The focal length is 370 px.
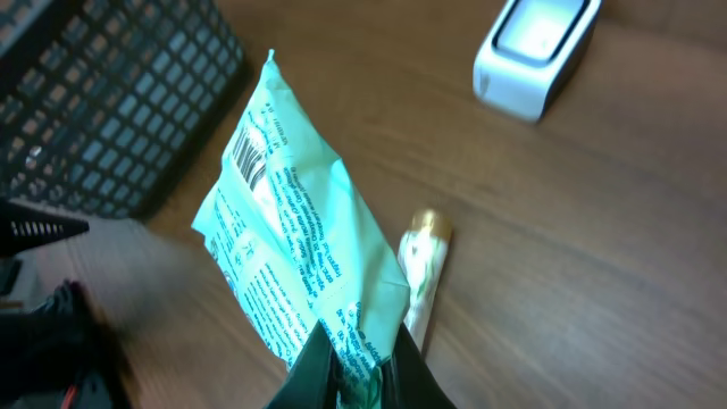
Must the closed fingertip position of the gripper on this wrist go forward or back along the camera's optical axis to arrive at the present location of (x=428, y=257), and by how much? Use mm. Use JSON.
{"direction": "forward", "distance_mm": 264}

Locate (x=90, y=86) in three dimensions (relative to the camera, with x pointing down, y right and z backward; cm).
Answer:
(-13.7, -31.9, -43.1)

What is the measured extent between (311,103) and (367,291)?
0.512m

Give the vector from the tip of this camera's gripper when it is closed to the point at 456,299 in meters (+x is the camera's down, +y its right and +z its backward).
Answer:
(0.064, 0.098, -0.282)

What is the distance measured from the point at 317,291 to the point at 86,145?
1.663 feet

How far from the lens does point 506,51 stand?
39.3 centimetres

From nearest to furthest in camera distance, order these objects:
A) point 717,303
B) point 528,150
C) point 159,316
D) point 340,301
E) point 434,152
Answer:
point 340,301, point 717,303, point 528,150, point 434,152, point 159,316

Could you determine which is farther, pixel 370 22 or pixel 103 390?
pixel 370 22

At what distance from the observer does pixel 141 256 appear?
567 mm

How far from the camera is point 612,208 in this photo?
357 mm

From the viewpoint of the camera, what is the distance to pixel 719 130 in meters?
0.350

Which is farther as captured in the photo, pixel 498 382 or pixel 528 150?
pixel 528 150

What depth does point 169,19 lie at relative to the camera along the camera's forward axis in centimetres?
48.1

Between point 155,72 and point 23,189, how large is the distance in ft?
0.687

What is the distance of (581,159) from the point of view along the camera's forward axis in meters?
0.386

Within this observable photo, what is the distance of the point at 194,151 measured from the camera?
1.982 feet

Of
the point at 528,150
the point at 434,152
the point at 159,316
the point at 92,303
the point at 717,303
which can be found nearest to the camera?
the point at 717,303

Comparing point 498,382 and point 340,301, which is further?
point 498,382

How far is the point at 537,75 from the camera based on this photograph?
14.68 inches

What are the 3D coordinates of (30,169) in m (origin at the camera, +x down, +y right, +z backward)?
(-0.038, -0.378, -0.418)

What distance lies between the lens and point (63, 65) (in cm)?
39.6

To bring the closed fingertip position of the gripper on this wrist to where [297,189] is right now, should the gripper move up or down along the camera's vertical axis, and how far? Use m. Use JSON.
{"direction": "up", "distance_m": 0.038}

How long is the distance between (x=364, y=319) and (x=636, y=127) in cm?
42.7

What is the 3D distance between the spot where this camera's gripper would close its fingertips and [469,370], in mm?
300

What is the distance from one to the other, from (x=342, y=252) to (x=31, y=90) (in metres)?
0.470

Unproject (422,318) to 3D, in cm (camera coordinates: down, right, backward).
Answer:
(10.9, 5.8, -34.6)

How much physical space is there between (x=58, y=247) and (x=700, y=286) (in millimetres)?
898
